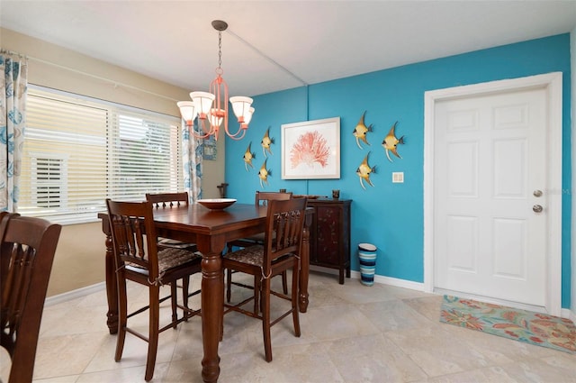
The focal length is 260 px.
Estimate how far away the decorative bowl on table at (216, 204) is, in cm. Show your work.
Endpoints: (197, 202), (236, 200)
Physical size ≈ 31.6 cm
Size in the image = √((236 − 197)² + (202 − 200)²) = 39 px
Distance from the camera = focal length × physical size ÷ size in the image = 260 × 31.6 ÷ 39 = 210.7 cm
